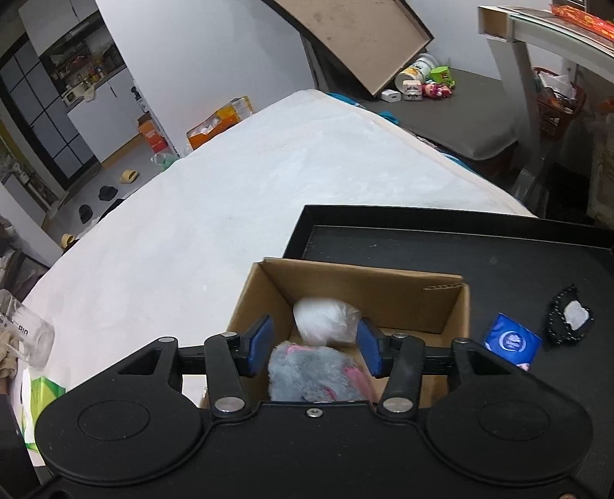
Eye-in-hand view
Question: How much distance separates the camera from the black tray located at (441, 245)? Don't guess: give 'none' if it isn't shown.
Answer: It's roughly 27.4 cm from the lens.

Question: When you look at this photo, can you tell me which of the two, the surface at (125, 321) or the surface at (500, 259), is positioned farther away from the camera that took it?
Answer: Looks like the surface at (125, 321).

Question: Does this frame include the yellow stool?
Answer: no

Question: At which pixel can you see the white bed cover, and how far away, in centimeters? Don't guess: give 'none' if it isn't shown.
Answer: (215, 207), 41.7 cm

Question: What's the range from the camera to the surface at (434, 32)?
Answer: Estimated at 58.9 cm.

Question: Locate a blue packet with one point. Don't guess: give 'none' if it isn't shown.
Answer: (510, 341)

